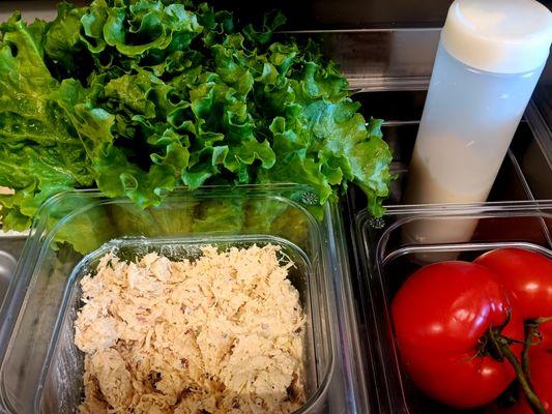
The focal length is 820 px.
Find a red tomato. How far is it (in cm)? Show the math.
Location: (454, 332)
Edge pixels: (439, 263), (469, 407)
Apparent size = √((469 - 439)² + (407 - 263)²) = 147 px
Real size ≈ 7.8 cm
Depth = focal length × real size / apparent size = 820 × 7.8 / 147 = 43.5 cm
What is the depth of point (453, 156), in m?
0.476
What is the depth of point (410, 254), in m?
0.494
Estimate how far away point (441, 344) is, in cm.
42.7
